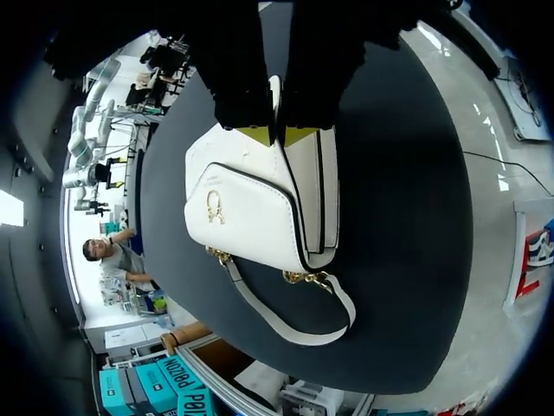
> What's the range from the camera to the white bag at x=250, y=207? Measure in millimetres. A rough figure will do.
133
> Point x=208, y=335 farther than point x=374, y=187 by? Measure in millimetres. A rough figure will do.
792
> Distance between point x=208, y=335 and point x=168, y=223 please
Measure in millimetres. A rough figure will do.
931
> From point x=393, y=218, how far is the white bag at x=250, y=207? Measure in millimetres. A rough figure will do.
111
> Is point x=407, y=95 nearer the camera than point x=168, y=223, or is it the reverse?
point x=407, y=95
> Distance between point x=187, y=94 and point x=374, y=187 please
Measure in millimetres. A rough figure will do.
542
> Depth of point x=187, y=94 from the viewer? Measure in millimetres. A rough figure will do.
409
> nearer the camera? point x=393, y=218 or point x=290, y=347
point x=393, y=218
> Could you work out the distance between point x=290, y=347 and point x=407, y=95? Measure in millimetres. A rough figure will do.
299
